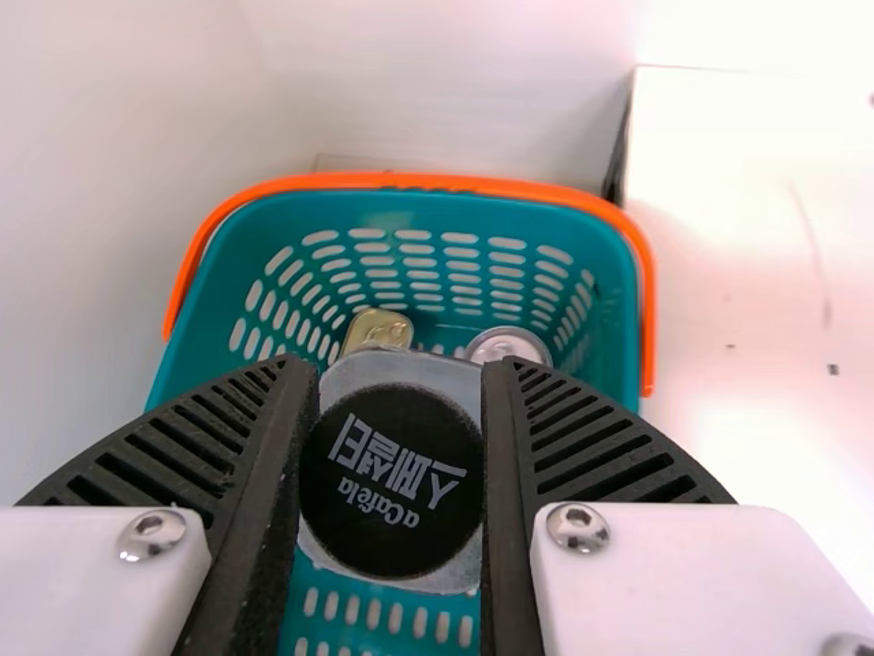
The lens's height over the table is 33.3 centimeters.
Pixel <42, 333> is 4.2 centimeters above the table.
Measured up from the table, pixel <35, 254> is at 7.2 centimeters.
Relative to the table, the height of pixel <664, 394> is 0.0 centimeters.
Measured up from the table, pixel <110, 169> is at 5.6 centimeters.
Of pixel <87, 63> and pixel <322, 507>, pixel <322, 507> is higher.
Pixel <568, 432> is 23.4 centimeters above the table.
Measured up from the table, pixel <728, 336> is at 0.0 centimeters.
